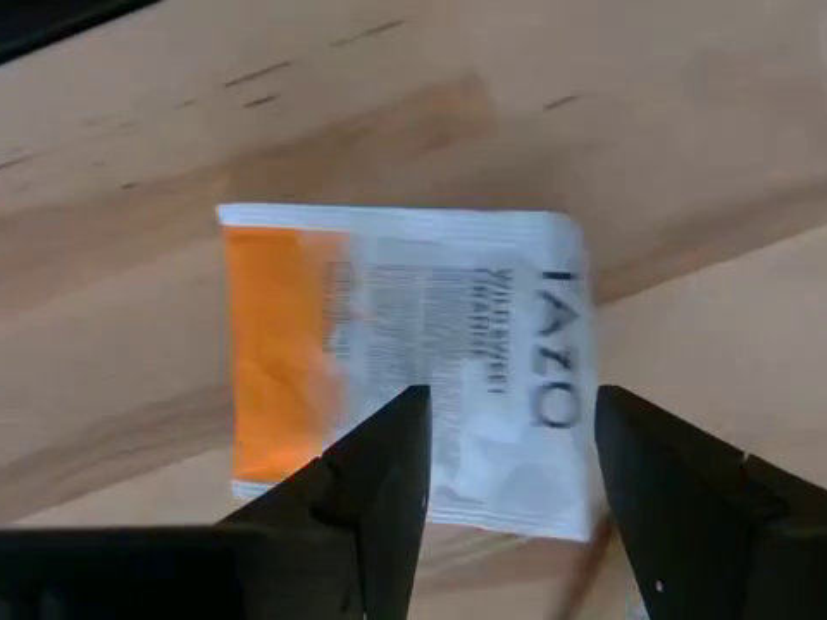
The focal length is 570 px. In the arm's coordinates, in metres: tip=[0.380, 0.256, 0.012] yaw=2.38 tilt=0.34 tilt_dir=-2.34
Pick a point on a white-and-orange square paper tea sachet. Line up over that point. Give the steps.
White-and-orange square paper tea sachet: at (409, 360)
Going straight down, the gripper lands at: (519, 395)
Error right in the image ≈ -0.024 m
Error up in the image ≈ 0.008 m
Image right, in the arm's axes = (cos(yaw), sin(yaw)) = (cos(2.38), sin(2.38)) = (-0.724, 0.690)
Image up, in the arm's axes = (-sin(yaw), cos(yaw)) = (-0.690, -0.724)
Move = error right × image right + error up × image up = -0.024 × (-0.724, 0.690) + 0.008 × (-0.690, -0.724) = (0.012, -0.022) m
Target = tip + move = (0.380, 0.256) + (0.012, -0.022) = (0.392, 0.234) m
Length of the move = √(0.012² + (-0.022)²) = 0.025 m
Lined up already (within 0.02 m)? 0.025 ≥ 0.02, so no
